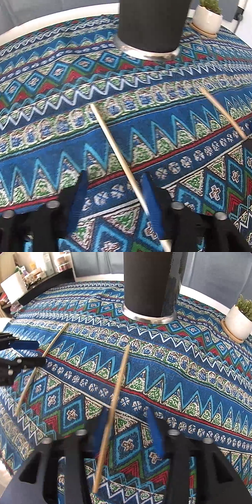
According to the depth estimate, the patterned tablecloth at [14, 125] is 0.14 meters from the camera.
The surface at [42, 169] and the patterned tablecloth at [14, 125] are 0.07 meters apart.
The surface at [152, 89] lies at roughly 0.18 meters from the camera.
